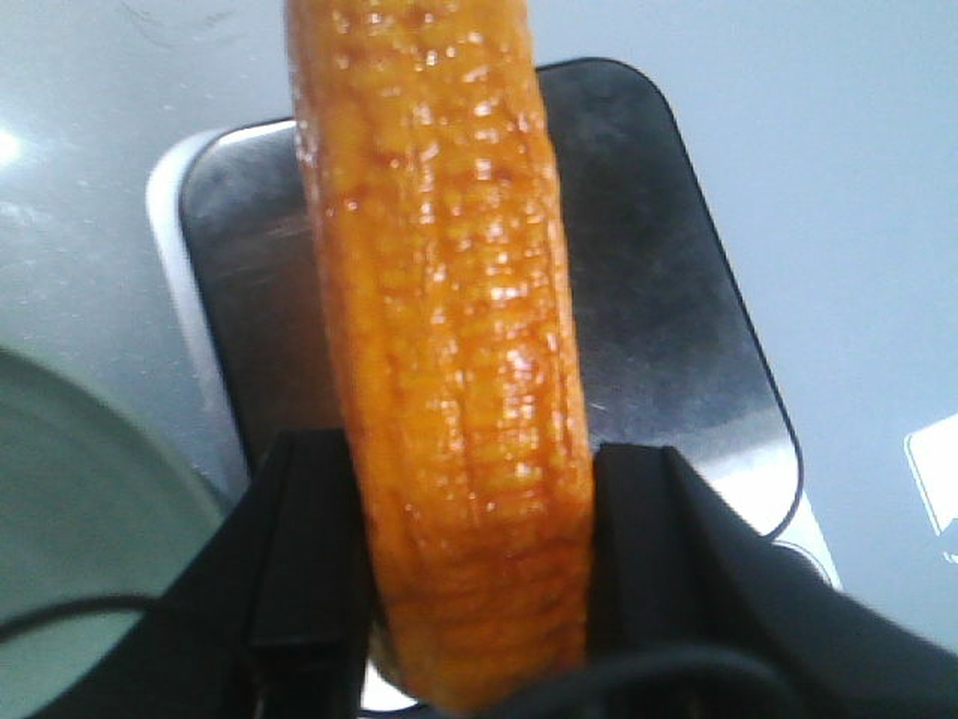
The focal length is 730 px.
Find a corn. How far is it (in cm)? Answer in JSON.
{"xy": [427, 161], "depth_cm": 9.0}
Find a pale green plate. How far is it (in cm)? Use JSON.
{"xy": [105, 513], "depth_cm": 17.7}
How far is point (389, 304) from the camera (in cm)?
9.1
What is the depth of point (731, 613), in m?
0.08
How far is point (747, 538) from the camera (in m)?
0.08
